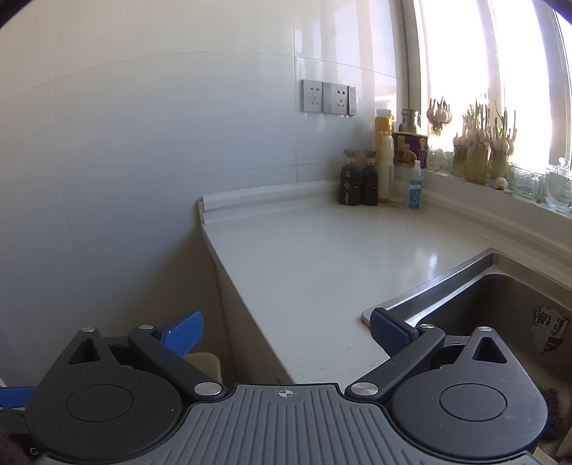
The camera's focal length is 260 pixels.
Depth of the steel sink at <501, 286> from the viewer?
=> 381 mm
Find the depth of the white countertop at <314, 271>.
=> 376 mm
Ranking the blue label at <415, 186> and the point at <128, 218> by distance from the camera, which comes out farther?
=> the blue label at <415, 186>
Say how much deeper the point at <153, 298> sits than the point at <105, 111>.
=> 197 mm
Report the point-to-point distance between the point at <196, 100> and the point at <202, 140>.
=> 94 mm
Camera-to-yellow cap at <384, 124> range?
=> 648 mm
